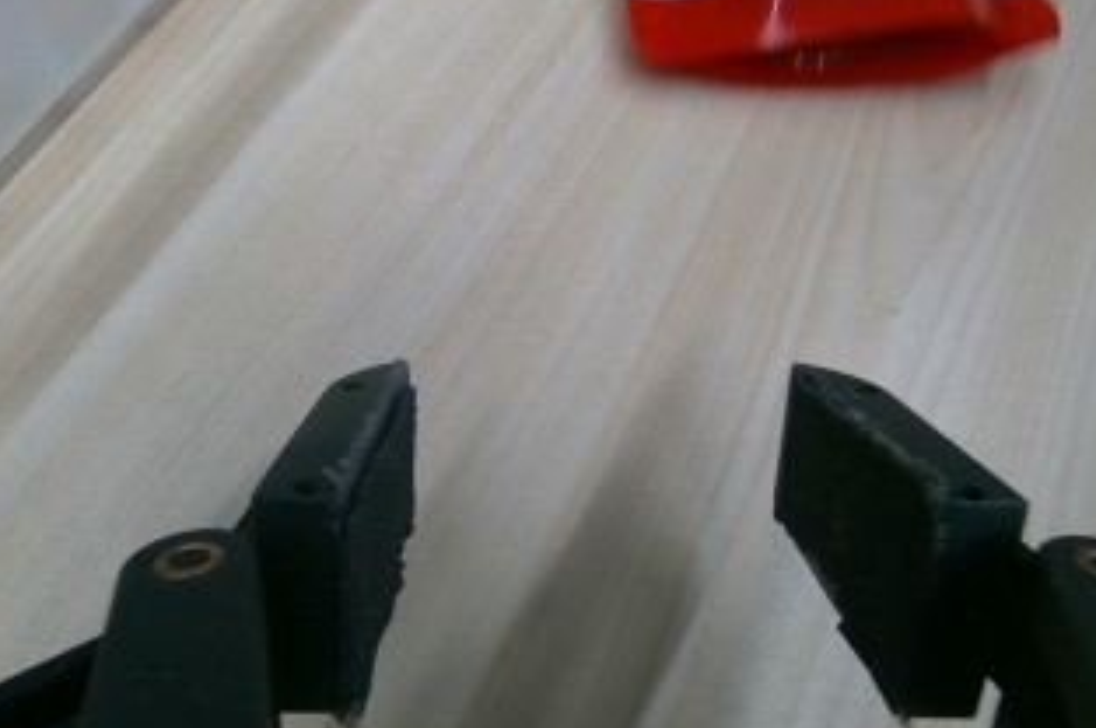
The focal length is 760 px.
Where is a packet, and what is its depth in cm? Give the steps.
Position in the image: (765, 19)
Opposite edges: (632, 21), (1055, 21)
Apparent size = 1055 − 632 = 423 px
Real size ≈ 9.0 cm
Distance from the camera = focal length × real size / apparent size = 760 × 9.0 / 423 = 16.2 cm
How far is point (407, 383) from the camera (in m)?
0.094
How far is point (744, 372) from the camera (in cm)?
13.7
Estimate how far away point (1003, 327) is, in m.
0.147
